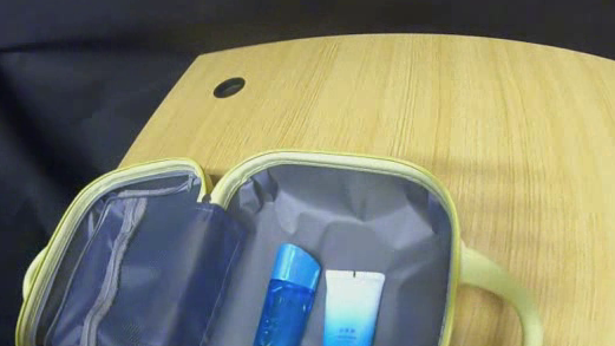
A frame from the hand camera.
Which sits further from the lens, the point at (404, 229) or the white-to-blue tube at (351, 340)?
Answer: The point at (404, 229).
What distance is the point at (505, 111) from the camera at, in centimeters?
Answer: About 42.5 cm from the camera.
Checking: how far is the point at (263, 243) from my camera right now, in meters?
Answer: It's 0.376 m away.
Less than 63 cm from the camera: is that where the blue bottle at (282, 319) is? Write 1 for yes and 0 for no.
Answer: 1
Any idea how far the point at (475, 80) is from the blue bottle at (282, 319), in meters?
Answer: Estimated: 0.422 m.
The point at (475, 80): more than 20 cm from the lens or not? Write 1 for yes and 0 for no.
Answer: 1
